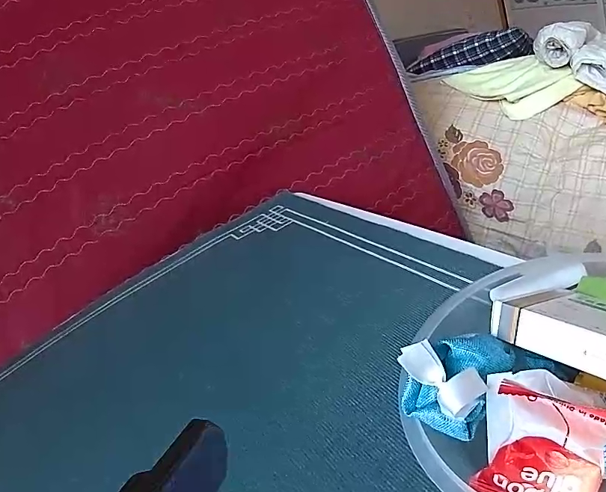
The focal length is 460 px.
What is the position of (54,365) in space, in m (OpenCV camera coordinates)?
(-0.295, 0.124, 0.469)

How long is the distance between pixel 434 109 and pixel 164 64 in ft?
2.421

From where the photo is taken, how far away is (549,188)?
939mm

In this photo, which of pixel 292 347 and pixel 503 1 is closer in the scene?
pixel 292 347

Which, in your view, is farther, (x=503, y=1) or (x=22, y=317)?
(x=503, y=1)

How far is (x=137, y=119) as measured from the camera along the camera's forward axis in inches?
25.65

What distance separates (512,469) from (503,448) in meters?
0.011

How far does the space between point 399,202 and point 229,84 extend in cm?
38.4

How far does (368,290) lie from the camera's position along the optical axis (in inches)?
15.82

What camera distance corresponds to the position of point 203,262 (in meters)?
0.564

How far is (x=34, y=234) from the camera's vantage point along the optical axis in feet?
1.890

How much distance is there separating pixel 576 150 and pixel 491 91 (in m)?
0.277

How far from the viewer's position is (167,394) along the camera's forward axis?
1.190 ft

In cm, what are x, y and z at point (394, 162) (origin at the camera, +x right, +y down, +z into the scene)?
(17.0, -16.0, 86.3)

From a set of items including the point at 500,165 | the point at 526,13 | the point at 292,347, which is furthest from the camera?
the point at 526,13

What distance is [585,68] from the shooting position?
0.972 m

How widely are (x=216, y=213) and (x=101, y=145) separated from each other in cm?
20.9

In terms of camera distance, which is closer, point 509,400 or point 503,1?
point 509,400

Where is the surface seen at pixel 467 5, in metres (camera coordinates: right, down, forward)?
(1.055, -1.748, 2.835)

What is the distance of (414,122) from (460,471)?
81.4cm

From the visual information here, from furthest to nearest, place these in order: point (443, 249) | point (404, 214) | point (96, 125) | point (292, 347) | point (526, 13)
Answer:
point (526, 13)
point (404, 214)
point (96, 125)
point (443, 249)
point (292, 347)

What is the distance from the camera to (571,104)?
3.259 ft

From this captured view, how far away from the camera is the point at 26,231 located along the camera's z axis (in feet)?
1.872
